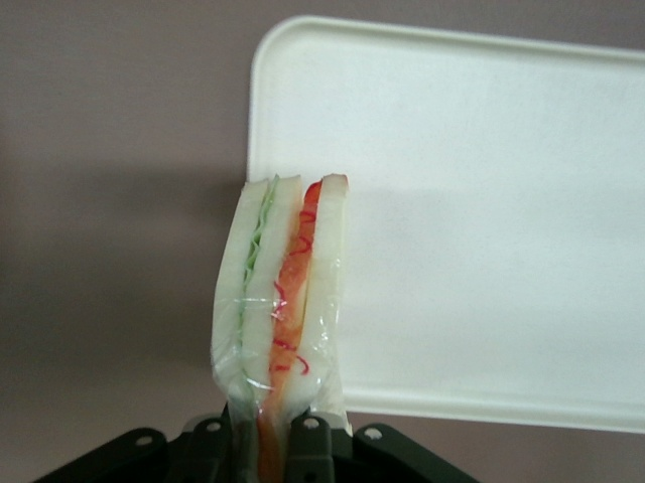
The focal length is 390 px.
Is the surface at [187, 179] further away from the camera than the sandwich at [282, 303]?
=> yes
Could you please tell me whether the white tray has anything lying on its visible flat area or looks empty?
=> The visible flat area of the white tray looks empty.
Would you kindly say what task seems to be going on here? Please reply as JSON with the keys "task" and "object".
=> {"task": "holding or moving an item with a gripper by a tray", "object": "wrapped sandwich"}
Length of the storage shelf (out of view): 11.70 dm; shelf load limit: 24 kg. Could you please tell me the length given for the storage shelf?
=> The length given for the storage shelf is 11.70 dm.
Between the sandwich at [282, 303] and the surface at [534, 305], what's the distance, in cm?
=> 23.0 centimetres
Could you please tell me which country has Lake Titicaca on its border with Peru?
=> Bolivia shares Lake Titicaca with Peru.
Find the depth of the surface at [35, 444]. Answer in cm.
=> 32.7 centimetres
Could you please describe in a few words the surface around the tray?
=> A plain, greyish-brown surface
